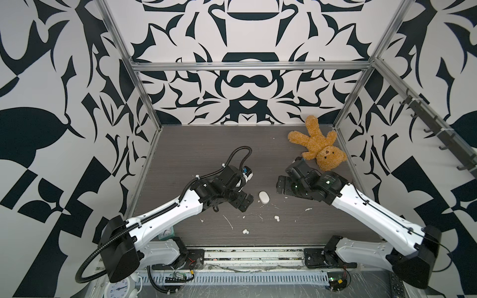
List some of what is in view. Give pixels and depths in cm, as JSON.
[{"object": "aluminium mounting rail", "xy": [232, 258], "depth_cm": 76.5}, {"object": "white slotted cable duct", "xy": [296, 278], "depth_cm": 72.3}]
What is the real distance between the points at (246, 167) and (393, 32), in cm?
87.5
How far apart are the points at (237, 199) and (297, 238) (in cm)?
35.5
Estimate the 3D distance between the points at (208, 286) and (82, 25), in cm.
105.8
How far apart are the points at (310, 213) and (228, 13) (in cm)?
95.7
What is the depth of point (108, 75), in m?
0.814
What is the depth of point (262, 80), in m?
1.037
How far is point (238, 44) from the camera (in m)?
0.889
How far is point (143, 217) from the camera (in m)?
0.442
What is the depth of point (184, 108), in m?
1.186
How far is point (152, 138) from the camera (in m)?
1.237
